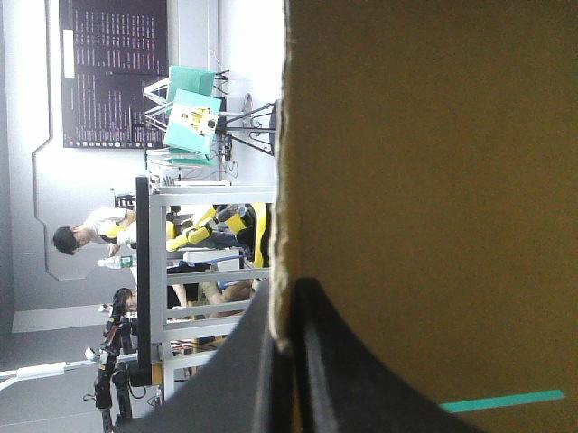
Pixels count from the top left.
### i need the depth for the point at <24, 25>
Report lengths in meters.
5.245

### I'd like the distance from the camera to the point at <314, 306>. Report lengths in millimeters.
99

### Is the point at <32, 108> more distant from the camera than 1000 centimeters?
No

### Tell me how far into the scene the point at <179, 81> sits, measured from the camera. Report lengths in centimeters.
344.0

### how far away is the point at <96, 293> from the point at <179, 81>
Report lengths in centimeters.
339.6

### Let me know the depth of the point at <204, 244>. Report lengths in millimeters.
3476

